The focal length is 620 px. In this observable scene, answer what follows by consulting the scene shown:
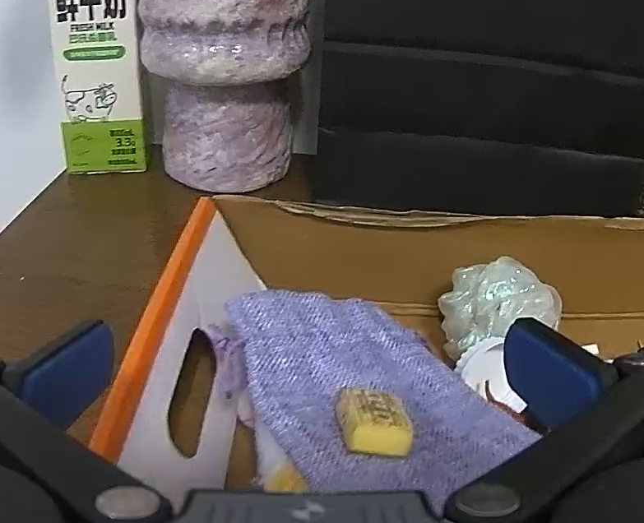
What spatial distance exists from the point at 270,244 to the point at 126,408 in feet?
0.524

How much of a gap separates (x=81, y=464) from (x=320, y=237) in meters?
0.275

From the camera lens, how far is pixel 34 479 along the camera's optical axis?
0.067 metres

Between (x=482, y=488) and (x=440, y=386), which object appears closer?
(x=482, y=488)

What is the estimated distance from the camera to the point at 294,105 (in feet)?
1.684

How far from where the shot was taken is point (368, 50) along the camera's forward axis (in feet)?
1.356

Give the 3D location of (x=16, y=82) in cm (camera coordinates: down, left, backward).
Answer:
(-18.4, 33.0, -58.2)

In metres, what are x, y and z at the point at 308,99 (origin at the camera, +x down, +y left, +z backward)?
(-0.138, 0.011, -0.513)

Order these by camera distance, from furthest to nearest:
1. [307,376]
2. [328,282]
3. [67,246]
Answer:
[67,246] > [328,282] > [307,376]

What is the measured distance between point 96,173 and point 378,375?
362 millimetres

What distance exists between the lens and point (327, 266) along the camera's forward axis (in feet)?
1.149

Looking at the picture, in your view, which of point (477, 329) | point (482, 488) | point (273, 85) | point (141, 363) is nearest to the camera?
point (482, 488)

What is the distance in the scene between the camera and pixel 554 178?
444mm

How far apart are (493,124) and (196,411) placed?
0.301 m

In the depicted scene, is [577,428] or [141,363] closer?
[577,428]

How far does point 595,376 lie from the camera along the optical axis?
0.345 ft

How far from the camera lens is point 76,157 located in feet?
1.635

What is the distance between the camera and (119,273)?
39.2cm

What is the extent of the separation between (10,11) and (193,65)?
286mm

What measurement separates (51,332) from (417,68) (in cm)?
30.1

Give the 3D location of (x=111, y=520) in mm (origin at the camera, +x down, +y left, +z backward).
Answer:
(29, 22, -60)

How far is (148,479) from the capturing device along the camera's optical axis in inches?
7.92

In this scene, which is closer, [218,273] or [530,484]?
[530,484]
